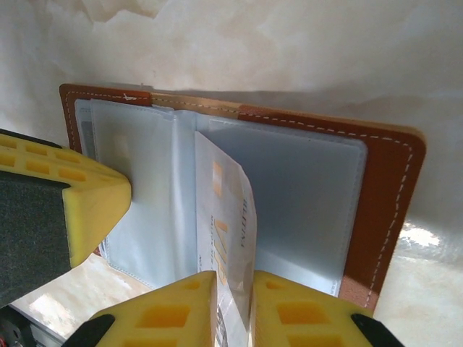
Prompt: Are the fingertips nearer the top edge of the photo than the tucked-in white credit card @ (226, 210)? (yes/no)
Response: no

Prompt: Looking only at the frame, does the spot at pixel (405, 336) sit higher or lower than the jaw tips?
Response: lower

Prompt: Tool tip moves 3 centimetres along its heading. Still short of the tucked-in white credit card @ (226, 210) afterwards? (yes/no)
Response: no

